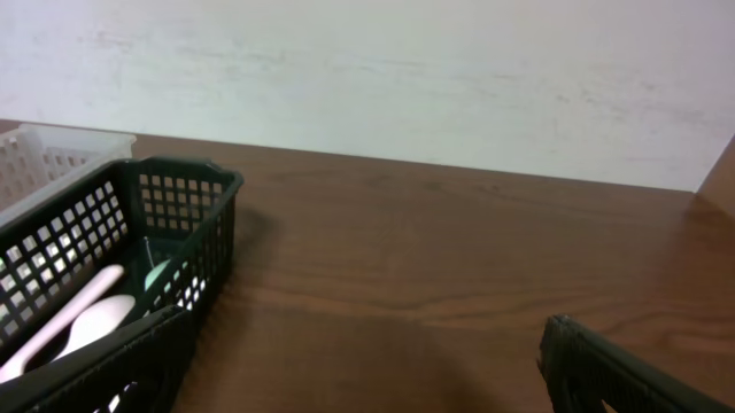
camera to the spot at [662, 263] distance pls
Roughly is fine.
About 431 millimetres
Estimate how far the spot at [94, 108] lies from the spot at [714, 79] in the physical scene. Roughly is fine.
About 947 millimetres
farther from camera: the spot at [714, 79] than the spot at [635, 388]? (Y/N)
Y
Please report the distance between the lens and the spot at [559, 189]. Roughly is fine.
About 581 millimetres
